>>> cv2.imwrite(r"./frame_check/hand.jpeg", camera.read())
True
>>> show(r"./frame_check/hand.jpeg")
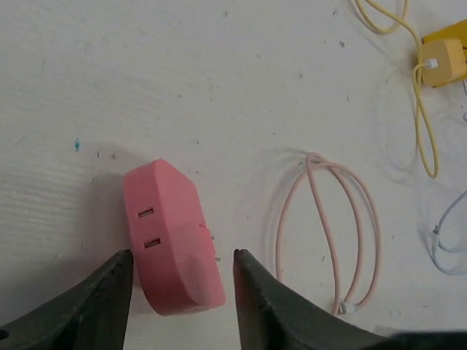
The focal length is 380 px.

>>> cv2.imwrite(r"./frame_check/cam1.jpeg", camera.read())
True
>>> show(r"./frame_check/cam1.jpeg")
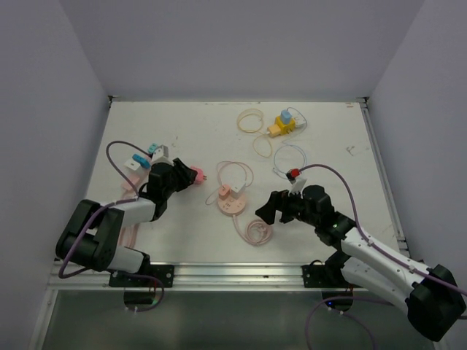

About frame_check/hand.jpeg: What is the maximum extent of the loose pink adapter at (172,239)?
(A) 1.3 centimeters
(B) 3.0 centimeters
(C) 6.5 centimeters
C
